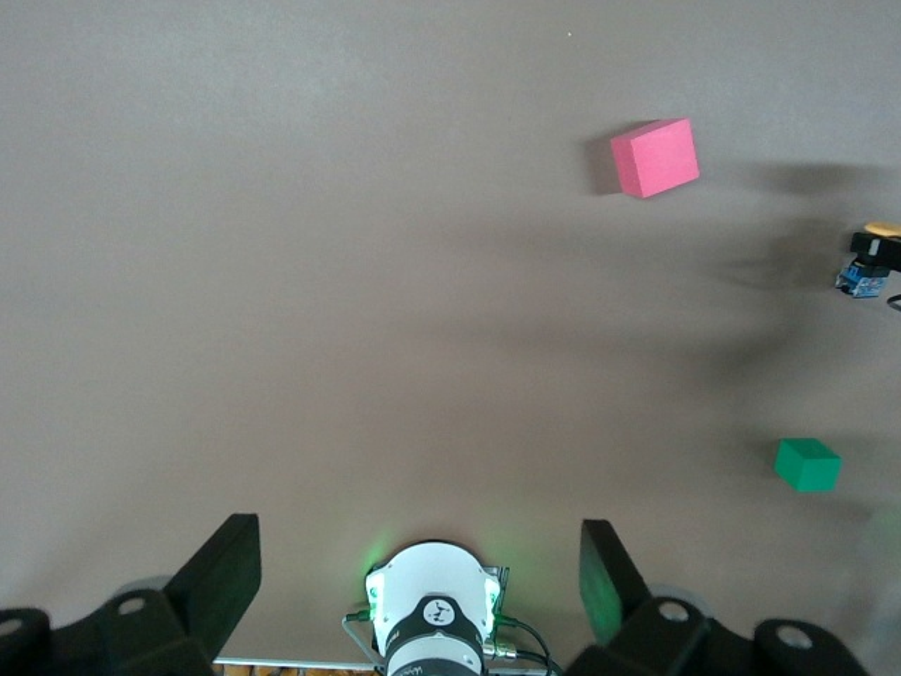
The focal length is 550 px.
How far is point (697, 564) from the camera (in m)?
0.791
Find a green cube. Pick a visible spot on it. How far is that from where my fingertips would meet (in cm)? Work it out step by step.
Where the fingertips would meet: at (420, 550), depth ≈ 16.4 cm
Green cube: at (808, 465), depth ≈ 68.4 cm
Forward = object depth − fingertip depth = 68.4 − 16.4 = 52.0 cm
Right of the fingertips ≈ 45.8 cm
Down from the fingertips ≈ 9.1 cm
Total distance = √(forward² + right² + down²) = √(52.0² + 45.8² + 9.1²) = 69.9 cm
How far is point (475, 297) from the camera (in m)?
0.634
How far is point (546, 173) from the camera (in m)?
0.590
